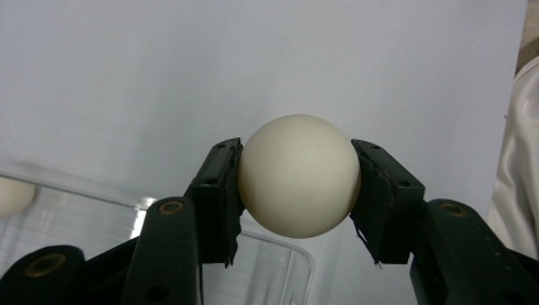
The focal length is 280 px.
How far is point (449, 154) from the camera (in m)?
0.24
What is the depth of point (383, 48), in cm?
25.0
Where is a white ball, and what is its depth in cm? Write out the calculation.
Pixel: (17, 191)
Opposite edges: (17, 181), (17, 211)
Apparent size = 211 − 181 = 30 px
Actual size ≈ 2.3 cm
Depth = focal length × actual size / apparent size = 280 × 2.3 / 30 = 21.5 cm
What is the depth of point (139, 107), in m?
0.24
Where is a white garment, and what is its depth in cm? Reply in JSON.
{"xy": [514, 217], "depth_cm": 28.6}
